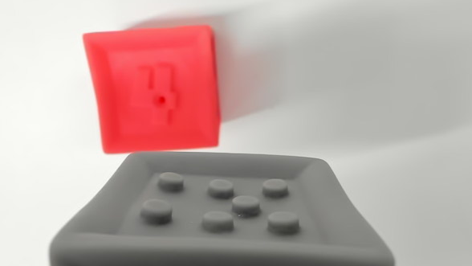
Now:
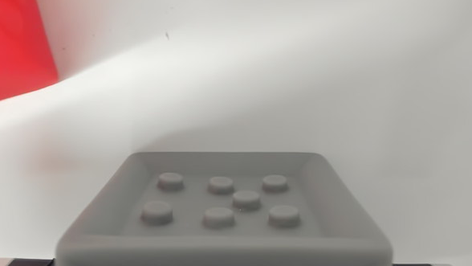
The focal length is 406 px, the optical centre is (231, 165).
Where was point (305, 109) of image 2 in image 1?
[330, 147]
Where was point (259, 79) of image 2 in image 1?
[311, 131]
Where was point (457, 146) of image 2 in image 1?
[398, 170]
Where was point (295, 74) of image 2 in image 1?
[327, 131]
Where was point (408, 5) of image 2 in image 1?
[380, 106]
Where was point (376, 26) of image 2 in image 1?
[365, 114]
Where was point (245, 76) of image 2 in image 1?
[305, 129]
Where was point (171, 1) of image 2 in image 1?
[277, 95]
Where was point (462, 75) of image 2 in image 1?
[402, 138]
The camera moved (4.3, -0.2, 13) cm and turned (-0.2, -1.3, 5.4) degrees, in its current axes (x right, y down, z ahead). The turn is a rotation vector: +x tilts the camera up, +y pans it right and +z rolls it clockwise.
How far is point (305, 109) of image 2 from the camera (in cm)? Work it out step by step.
Same point in image 1: (330, 147)
Lens distortion: small
With the camera's turn undone = (330, 147) rotated by (0.2, 1.3, -5.4) degrees = (338, 136)
Shift in x = 338 − 305 = 33 px
Pixels from centre = 338 − 231 = 107 px
Depth = (focal length × move right − pixels from centre × move ahead) ÷ shift = (406 × 4.3 − 107 × 13) ÷ 33 = (1745.8 − 1391) ÷ 33 = 354.8 ÷ 33 = 10.8 cm
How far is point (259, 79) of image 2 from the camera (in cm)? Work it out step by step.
Same point in image 1: (311, 131)
Lens distortion: small
With the camera's turn undone = (311, 131) rotated by (0.2, 1.3, -5.4) degrees = (317, 122)
Shift in x = 317 − 259 = 58 px
Pixels from centre = 317 − 231 = 86 px
Depth = (focal length × move right − pixels from centre × move ahead) ÷ shift = (406 × 4.3 − 86 × 13) ÷ 58 = (1745.8 − 1118) ÷ 58 = 627.8 ÷ 58 = 10.8 cm
